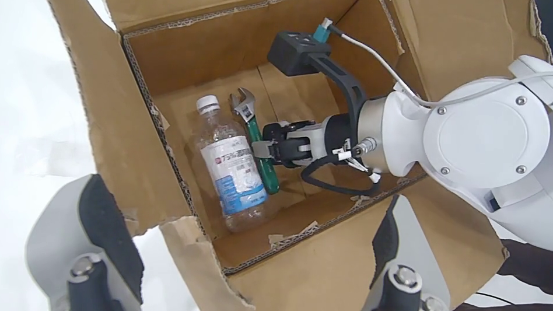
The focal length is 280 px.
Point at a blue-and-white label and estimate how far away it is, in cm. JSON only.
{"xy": [228, 159], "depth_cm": 34.8}
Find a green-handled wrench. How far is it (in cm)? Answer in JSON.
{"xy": [244, 105], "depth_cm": 39.6}
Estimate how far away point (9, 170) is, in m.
0.340
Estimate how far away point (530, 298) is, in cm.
137.6
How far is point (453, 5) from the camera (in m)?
0.269
